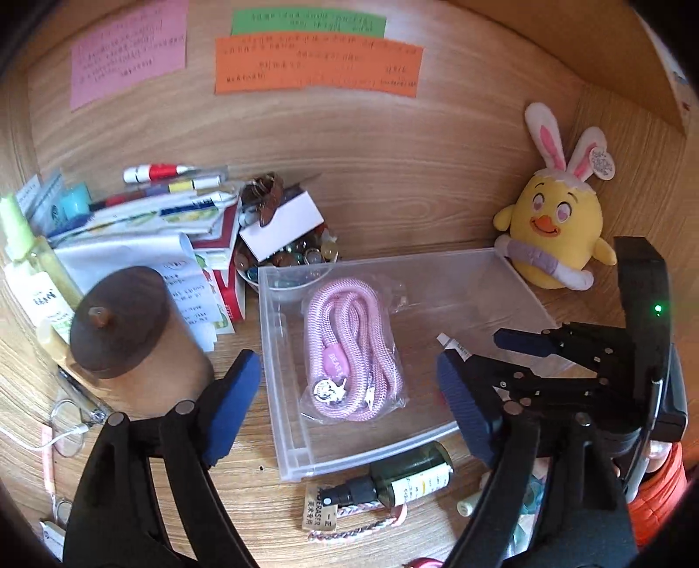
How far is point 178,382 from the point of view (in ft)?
0.50

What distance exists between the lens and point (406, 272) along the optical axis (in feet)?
0.84

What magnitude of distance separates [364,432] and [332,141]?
28.4 centimetres

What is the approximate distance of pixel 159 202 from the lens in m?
0.16

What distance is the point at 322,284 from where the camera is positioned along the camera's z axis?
0.773 feet

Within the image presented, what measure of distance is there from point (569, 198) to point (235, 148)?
41.3cm

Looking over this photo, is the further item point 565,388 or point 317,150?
point 317,150

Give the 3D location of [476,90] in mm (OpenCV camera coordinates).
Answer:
(156, -236, 239)

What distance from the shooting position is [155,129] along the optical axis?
185 millimetres

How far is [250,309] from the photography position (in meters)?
0.28

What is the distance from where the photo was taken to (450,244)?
403mm

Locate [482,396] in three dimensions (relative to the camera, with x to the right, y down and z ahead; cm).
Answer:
(4.4, 3.7, 7.5)

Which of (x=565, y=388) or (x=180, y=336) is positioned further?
(x=180, y=336)

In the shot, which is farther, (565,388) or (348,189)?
(348,189)

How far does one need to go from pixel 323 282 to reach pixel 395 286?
0.07m

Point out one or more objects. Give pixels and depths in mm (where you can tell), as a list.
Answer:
- rope strap [350,341]
- dark lid [122,323]: 119 mm
- yellow plush chick [555,223]: 276 mm
- dark spray bottle [406,479]: 140 mm

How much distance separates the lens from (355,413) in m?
0.19

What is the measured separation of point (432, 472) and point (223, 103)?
0.35 meters
